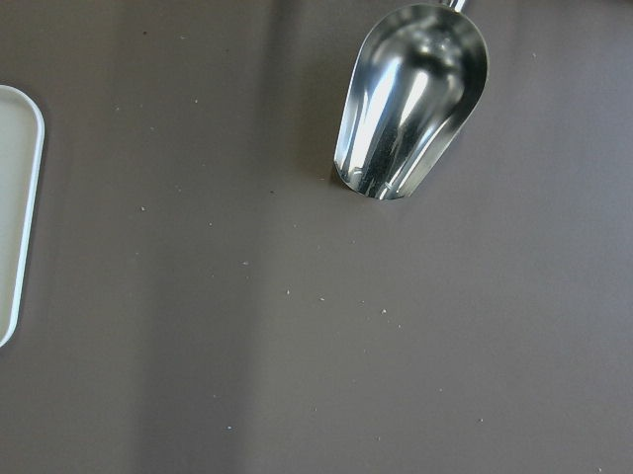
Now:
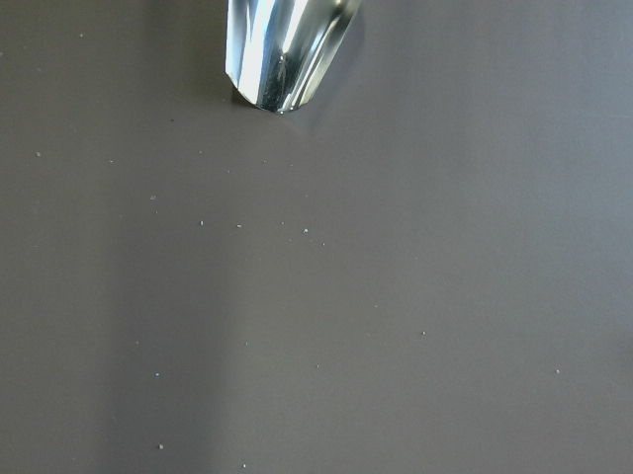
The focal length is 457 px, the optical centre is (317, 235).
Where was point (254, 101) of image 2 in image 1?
[353, 186]
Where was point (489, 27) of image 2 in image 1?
[582, 139]
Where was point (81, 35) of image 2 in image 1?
[196, 100]
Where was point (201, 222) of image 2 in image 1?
[287, 291]
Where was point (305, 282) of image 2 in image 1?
[377, 359]
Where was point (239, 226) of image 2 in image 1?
[322, 300]
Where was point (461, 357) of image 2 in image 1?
[513, 447]
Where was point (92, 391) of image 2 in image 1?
[166, 436]
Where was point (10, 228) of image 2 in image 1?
[108, 275]
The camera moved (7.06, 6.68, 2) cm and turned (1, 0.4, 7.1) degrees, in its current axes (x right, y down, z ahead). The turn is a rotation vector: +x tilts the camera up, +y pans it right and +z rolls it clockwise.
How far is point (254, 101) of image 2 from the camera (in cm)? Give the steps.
Same point in image 1: (353, 186)
Lens distortion: small
With the camera's turn undone = (353, 186) rotated by (-1, -0.4, -7.1) degrees = (344, 190)
Shift in x = 344 − 254 = 90 px
Pixels from centre = 344 − 317 = 27 px
Depth = (focal length × move right − pixels from centre × move ahead) ÷ shift = (457 × 7.06 − 27 × 2) ÷ 90 = (3226.42 − 54) ÷ 90 = 3172.42 ÷ 90 = 35.2 cm
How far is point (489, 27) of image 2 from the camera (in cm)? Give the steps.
Same point in image 1: (582, 139)
Lens distortion: small
With the camera's turn undone = (582, 139) rotated by (-1, -0.4, -7.1) degrees = (563, 116)
Shift in y = 116 − 27 = 89 px
Pixels from centre = 116 − 235 = -119 px
Depth = (focal length × move down − pixels from centre × move ahead) ÷ shift = (457 × 6.68 − (-119) × 2) ÷ 89 = (3052.76 − (-238)) ÷ 89 = 3290.76 ÷ 89 = 37.0 cm
